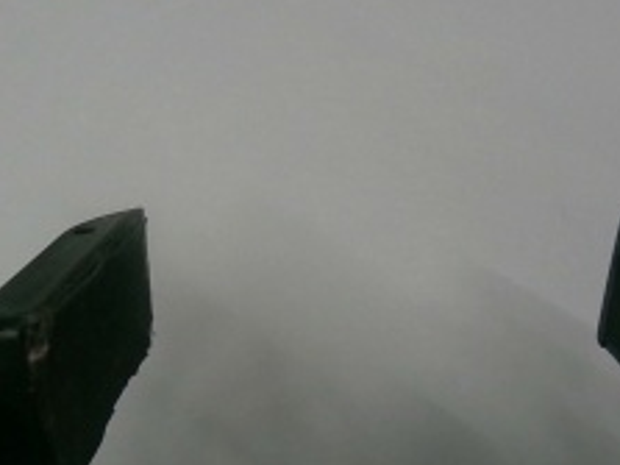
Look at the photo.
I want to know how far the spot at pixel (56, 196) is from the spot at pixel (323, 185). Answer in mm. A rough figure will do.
73 mm

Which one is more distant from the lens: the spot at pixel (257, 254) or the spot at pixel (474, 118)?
the spot at pixel (474, 118)

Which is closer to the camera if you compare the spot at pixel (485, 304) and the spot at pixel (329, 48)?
the spot at pixel (485, 304)

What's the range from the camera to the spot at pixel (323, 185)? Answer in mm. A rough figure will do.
174 mm

